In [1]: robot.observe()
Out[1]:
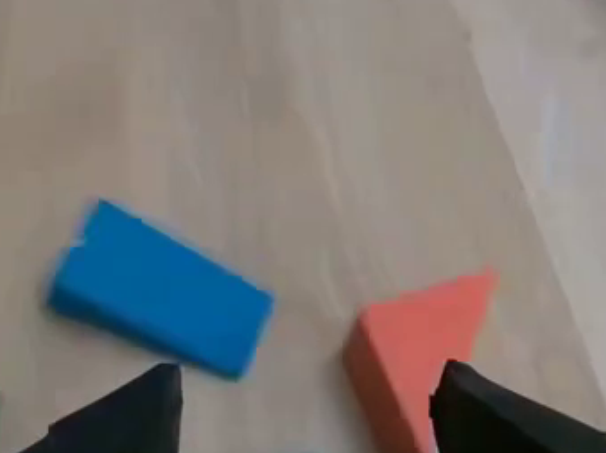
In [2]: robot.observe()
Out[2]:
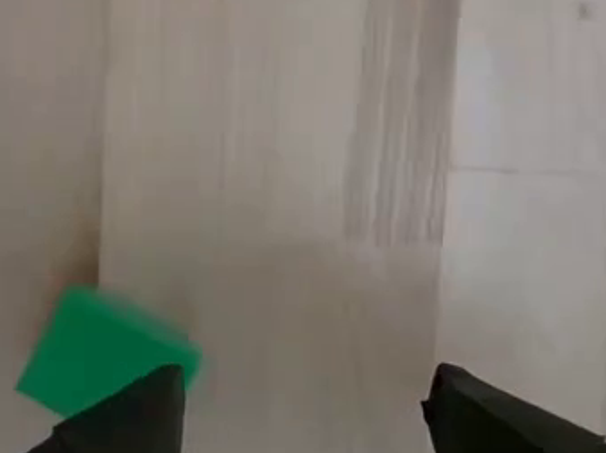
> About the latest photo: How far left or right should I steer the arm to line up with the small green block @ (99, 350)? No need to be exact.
About 0.05 meters left, I think.
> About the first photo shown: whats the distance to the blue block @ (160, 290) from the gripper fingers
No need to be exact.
Estimated at 0.06 meters.
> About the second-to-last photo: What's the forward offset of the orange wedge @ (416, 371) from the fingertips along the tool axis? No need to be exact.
About 0.03 meters along the axis.
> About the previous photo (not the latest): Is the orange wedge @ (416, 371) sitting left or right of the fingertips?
My answer: right.
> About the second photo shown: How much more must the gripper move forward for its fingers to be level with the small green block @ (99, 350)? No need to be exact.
Estimated 0.03 meters.
